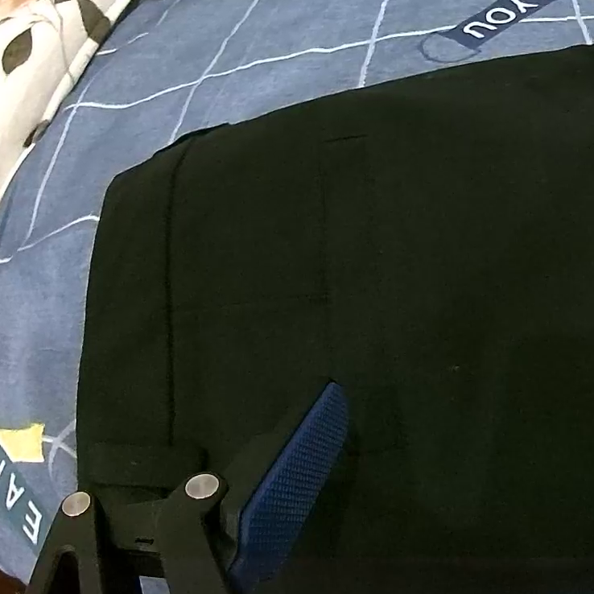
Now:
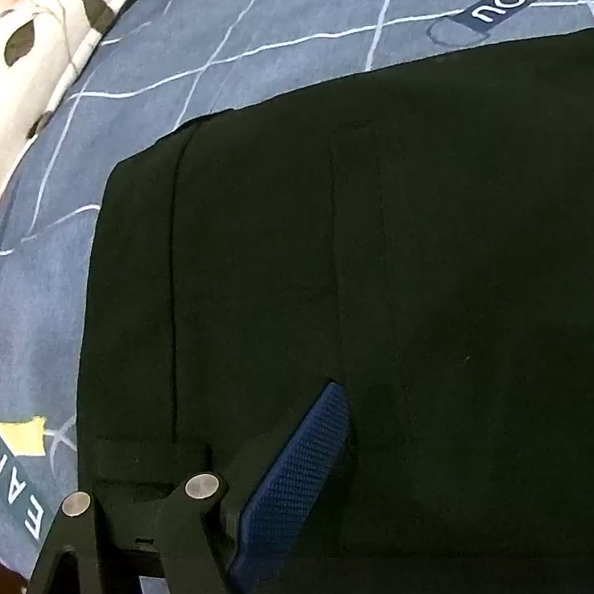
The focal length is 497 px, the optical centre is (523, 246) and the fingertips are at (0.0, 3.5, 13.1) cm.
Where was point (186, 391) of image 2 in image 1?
[181, 396]
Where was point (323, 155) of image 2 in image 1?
[310, 171]
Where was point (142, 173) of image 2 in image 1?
[139, 184]
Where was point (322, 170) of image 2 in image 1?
[310, 185]
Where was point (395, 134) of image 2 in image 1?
[381, 151]
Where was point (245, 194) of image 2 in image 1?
[236, 207]
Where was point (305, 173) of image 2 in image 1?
[293, 188]
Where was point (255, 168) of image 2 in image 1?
[245, 183]
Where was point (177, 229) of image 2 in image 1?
[173, 238]
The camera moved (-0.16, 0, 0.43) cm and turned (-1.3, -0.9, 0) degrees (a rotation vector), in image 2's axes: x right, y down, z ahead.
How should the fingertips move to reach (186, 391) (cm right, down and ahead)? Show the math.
Same point in image 1: (181, 396)
Lens distortion: too large to triangulate
Estimated depth ≈ 12.4 cm
Right of the camera ≈ -10.5 cm
Down from the camera ≈ 4.5 cm
From the fingertips = (right, down, depth) − fingertips = (-10.5, 4.5, 12.4) − (0.0, 3.5, 13.1) = (-10.5, 1.0, -0.7) cm
Would closing now pinch that exact spot? no
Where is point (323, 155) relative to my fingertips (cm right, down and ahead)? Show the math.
Same point in image 1: (310, 171)
Lens distortion: too large to triangulate
Estimated depth ≈ 16.1 cm
Right of the camera ≈ -7.0 cm
Down from the camera ≈ -3.1 cm
From the fingertips = (right, down, depth) − fingertips = (-7.0, -3.1, 16.1) − (0.0, 3.5, 13.1) = (-7.0, -6.6, 3.0) cm
Would closing now pinch that exact spot? no
